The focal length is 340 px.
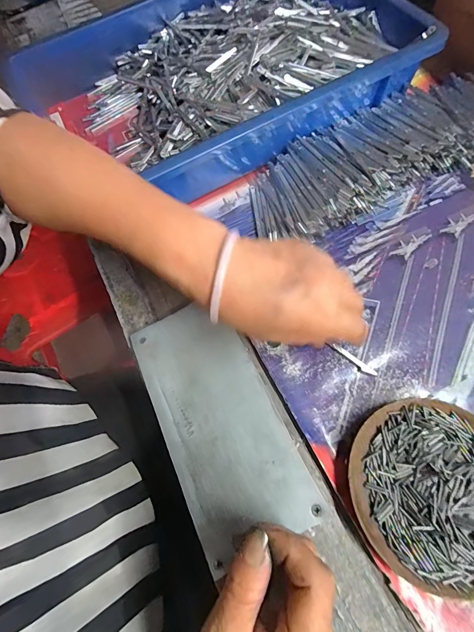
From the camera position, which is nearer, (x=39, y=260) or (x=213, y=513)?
(x=213, y=513)

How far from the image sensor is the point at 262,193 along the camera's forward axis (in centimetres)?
35.7

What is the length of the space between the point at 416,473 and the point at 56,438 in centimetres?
29.5

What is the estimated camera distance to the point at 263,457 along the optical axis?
277 millimetres

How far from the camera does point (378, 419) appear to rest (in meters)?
0.27

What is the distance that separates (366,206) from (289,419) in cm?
22.0

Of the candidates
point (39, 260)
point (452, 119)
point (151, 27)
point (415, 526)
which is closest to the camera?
point (415, 526)

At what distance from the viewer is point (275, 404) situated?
295 millimetres

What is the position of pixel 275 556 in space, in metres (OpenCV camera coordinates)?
(0.021, 0.133, 0.203)

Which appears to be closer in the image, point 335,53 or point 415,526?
point 415,526

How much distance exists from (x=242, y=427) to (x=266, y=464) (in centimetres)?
3.2

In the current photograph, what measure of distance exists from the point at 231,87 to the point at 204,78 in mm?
38

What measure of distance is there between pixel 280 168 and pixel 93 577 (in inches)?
15.96

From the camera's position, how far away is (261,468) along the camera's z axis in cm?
27.4

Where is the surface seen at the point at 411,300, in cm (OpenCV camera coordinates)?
(16.0, -1.6, 31.6)

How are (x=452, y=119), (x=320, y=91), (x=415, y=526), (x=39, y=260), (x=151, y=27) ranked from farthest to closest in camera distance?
(x=39, y=260)
(x=151, y=27)
(x=452, y=119)
(x=320, y=91)
(x=415, y=526)

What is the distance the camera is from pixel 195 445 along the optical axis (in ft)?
0.93

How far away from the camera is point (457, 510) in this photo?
258 mm

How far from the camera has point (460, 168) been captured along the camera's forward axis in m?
0.35

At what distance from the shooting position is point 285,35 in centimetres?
36.2

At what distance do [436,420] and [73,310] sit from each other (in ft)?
1.73

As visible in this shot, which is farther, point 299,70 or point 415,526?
point 299,70

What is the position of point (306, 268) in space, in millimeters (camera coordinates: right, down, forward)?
(44, -32, 215)
